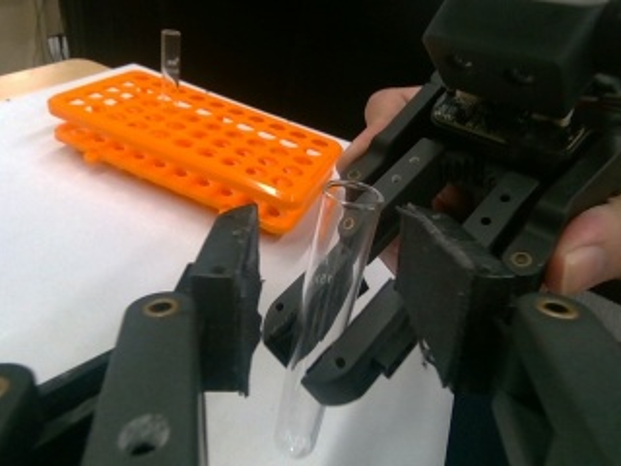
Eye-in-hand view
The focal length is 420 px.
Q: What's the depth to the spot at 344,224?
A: 4.1in
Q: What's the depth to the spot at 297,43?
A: 42.3in
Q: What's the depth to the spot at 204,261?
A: 3.1in
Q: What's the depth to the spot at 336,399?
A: 4.5in
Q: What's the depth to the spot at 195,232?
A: 13.0in
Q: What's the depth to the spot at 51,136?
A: 15.4in
